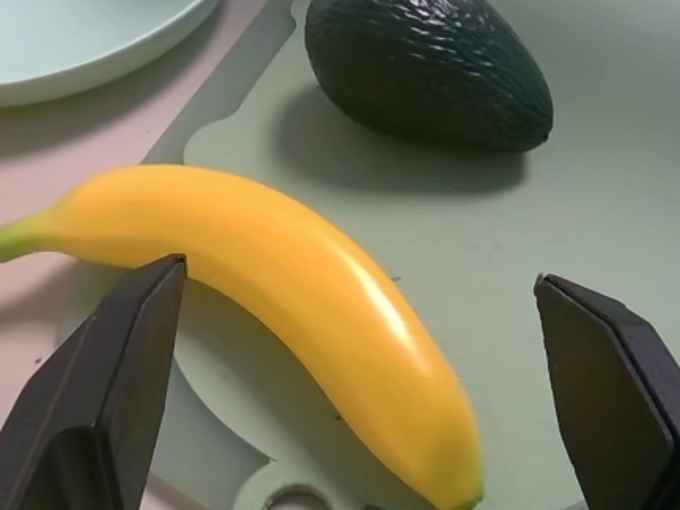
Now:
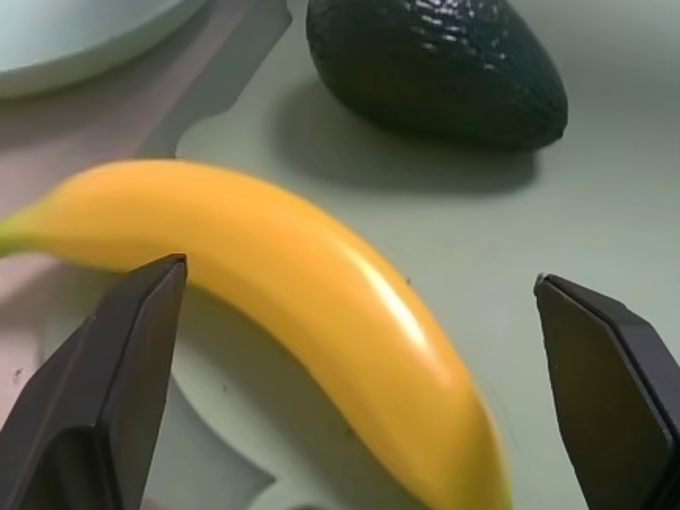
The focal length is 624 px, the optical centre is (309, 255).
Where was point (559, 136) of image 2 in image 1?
[545, 139]
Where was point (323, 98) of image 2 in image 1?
[322, 103]
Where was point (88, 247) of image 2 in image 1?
[101, 247]
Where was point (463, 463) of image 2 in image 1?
[437, 445]
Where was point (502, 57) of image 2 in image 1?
[488, 65]
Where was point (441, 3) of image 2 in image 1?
[429, 15]
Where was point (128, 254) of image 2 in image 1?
[137, 253]
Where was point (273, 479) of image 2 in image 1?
[268, 460]
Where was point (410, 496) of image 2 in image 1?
[392, 475]
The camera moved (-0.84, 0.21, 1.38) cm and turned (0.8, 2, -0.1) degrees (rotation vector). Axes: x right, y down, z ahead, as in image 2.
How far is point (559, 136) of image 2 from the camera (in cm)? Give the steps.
Same point in image 1: (545, 139)
Lens distortion: small
Corrected for the turn = (545, 139) rotated by (-0.8, -2, 0.1) degrees = (520, 150)
Disparity in x = 520 − 559 = -39 px
Pixels from centre = 520 − 309 = 211 px
Depth = (focal length × move right − pixels from centre × move ahead) / disparity = (624 × (-0.84) − 211 × 1.38) / (-39) = (-524.16 − 291.18) / (-39) = -815.34 / (-39) = 20.9 cm
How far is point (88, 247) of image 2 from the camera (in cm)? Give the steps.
Same point in image 1: (101, 247)
Lens distortion: small
Corrected for the turn = (101, 247) rotated by (-0.8, -2, 0.1) degrees = (77, 255)
Disparity in x = 77 − 88 = -11 px
Pixels from centre = 77 − 309 = -232 px
Depth = (focal length × move right − pixels from centre × move ahead) / disparity = (624 × (-0.84) − (-232) × 1.38) / (-11) = (-524.16 − (-320.16)) / (-11) = -204 / (-11) = 18.5 cm
